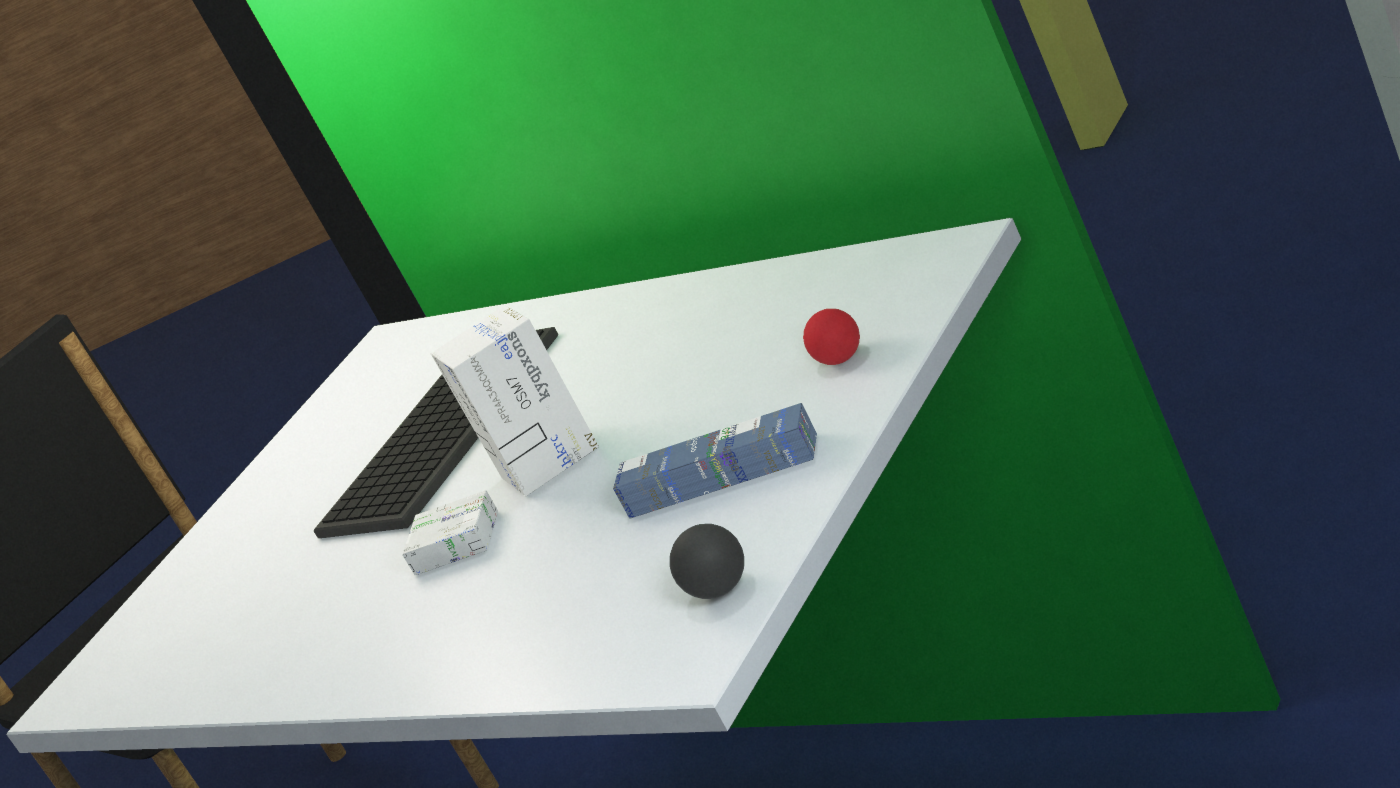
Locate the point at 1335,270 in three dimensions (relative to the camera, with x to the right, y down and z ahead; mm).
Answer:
(991, -193, 3690)

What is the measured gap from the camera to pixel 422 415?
267.5 centimetres

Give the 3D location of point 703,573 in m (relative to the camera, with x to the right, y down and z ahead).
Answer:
(0.003, 0.156, 2.063)

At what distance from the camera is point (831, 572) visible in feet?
10.099

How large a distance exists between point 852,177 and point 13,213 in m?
3.633

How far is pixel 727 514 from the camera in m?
2.219

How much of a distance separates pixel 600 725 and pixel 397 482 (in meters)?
0.594

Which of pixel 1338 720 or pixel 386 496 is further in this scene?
pixel 1338 720

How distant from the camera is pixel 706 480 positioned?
2261 millimetres

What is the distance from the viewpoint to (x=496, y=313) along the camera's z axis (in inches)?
95.72

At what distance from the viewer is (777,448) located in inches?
87.92

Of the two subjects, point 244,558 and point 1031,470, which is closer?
point 244,558

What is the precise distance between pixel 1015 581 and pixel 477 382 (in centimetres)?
87.5

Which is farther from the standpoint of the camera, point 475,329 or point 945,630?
point 945,630

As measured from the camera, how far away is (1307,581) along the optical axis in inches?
120.95

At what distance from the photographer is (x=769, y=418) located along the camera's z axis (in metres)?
2.258

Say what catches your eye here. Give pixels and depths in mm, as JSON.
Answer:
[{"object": "ball", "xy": [831, 336], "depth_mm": 2341}]

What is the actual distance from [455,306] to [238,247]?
293.2 cm
